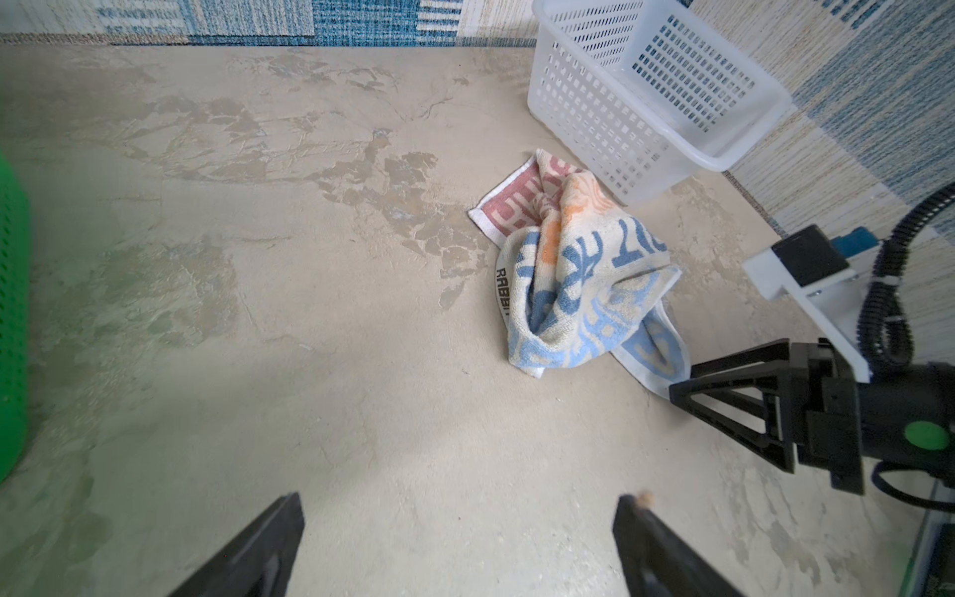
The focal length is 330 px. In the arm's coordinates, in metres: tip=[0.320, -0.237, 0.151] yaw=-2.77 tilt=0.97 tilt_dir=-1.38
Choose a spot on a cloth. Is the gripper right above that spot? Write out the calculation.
Cloth: at (608, 251)
Going straight down, the gripper lands at: (398, 477)
Gap right in the picture: about 0.168 m
Gap up in the picture: about 0.165 m
Picture right, in the arm's axes = (cos(yaw), sin(yaw)) = (cos(-2.77), sin(-2.77)) = (-0.932, -0.363)
Picture up, in the arm's axes = (-sin(yaw), cos(yaw)) = (0.363, -0.932)
Move = gap right * picture right + gap up * picture up = 0.168 * (-0.932, -0.363) + 0.165 * (0.363, -0.932) = (-0.097, -0.215) m
Target = tip + move = (0.320, -0.237) + (-0.097, -0.215) = (0.223, -0.452) m
Distance to move = sqrt((-0.097)^2 + (-0.215)^2) = 0.236 m
Lined up (within 0.02 m)? 0.236 >= 0.02, so no
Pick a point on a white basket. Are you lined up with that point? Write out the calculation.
White basket: at (621, 92)
Going straight down, the gripper lands at: (398, 477)
Gap right in the picture: about 0.183 m
Gap up in the picture: about 0.309 m
Picture right, in the arm's axes = (cos(yaw), sin(yaw)) = (cos(-2.77), sin(-2.77)) = (-0.932, -0.363)
Picture up, in the arm's axes = (-sin(yaw), cos(yaw)) = (0.363, -0.932)
Move = gap right * picture right + gap up * picture up = 0.183 * (-0.932, -0.363) + 0.309 * (0.363, -0.932) = (-0.058, -0.354) m
Target = tip + move = (0.320, -0.237) + (-0.058, -0.354) = (0.262, -0.591) m
Distance to move = sqrt((-0.058)^2 + (-0.354)^2) = 0.359 m
Lined up (within 0.02 m)? 0.359 >= 0.02, so no
